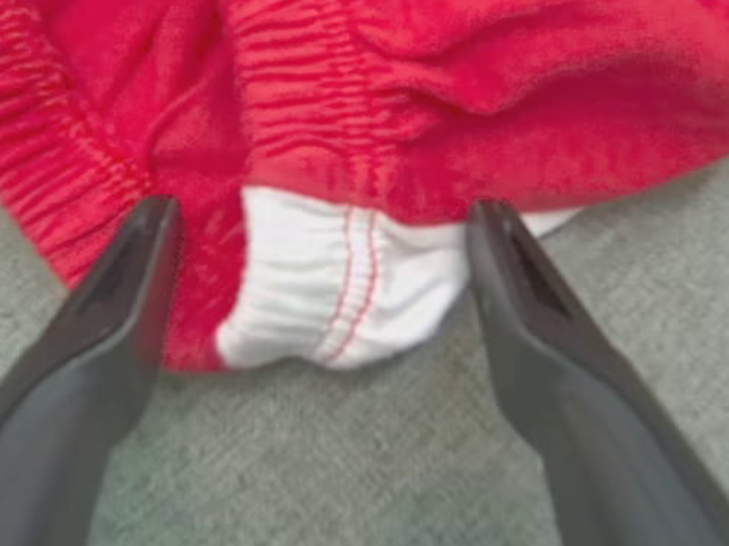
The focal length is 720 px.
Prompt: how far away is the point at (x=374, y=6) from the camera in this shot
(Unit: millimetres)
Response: 95

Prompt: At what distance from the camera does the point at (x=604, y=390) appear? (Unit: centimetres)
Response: 7.6

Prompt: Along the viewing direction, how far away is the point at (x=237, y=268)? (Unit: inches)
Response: 3.9

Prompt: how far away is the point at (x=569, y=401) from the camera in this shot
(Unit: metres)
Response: 0.077

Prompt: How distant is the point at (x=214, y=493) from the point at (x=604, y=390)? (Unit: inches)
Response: 2.0

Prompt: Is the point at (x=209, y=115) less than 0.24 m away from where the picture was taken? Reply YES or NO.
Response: YES

